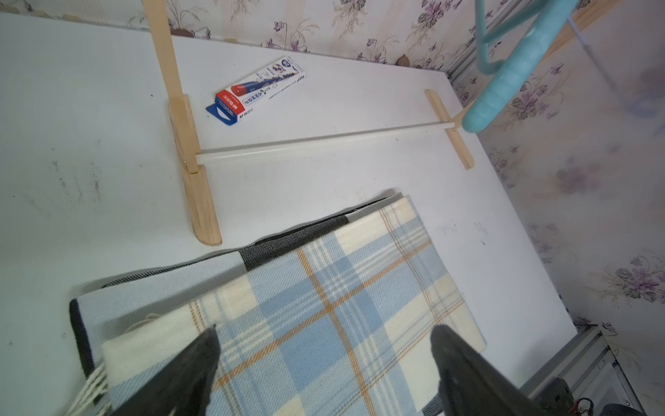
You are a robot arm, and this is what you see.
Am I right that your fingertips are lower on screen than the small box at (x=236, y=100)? yes
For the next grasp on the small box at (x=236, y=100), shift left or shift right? left
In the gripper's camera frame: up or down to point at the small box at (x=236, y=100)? up
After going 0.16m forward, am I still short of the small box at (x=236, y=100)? yes
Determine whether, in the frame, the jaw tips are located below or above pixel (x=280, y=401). above
